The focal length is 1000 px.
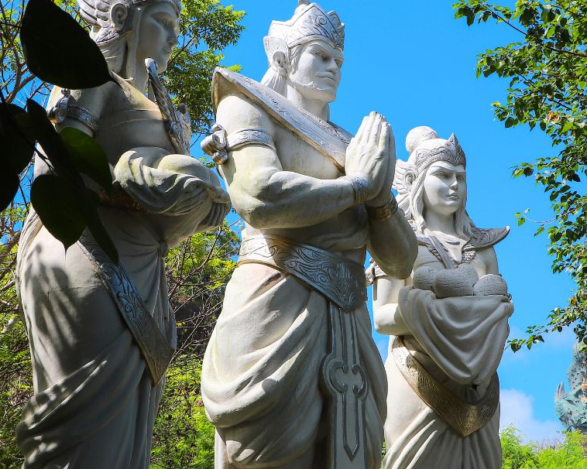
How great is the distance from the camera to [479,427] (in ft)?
17.2

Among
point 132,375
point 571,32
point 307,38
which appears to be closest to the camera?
point 132,375

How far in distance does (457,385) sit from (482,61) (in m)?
6.23

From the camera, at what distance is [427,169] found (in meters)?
5.74

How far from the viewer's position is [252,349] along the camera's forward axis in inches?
154

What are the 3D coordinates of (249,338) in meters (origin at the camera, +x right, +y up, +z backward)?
(-0.17, -0.41, -3.94)

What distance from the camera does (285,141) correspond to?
14.0 ft

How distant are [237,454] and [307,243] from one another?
899 mm

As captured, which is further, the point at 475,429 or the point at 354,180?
the point at 475,429

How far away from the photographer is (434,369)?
521 cm

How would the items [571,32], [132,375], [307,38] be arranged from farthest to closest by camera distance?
[571,32], [307,38], [132,375]

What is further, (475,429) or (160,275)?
(475,429)

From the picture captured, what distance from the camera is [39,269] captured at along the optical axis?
139 inches

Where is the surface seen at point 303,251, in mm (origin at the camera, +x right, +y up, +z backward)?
(43, -68, -4104)

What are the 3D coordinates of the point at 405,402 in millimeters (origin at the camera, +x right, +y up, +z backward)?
(580, -869, -5217)

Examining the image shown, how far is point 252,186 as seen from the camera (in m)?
3.94

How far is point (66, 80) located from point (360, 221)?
3003mm

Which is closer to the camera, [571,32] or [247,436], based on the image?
[247,436]

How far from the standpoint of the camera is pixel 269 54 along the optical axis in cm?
465

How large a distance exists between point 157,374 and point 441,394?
2.02 meters

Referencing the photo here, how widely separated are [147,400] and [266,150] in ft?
3.73

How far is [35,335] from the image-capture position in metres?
3.50

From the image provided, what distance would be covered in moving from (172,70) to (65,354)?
8380 mm
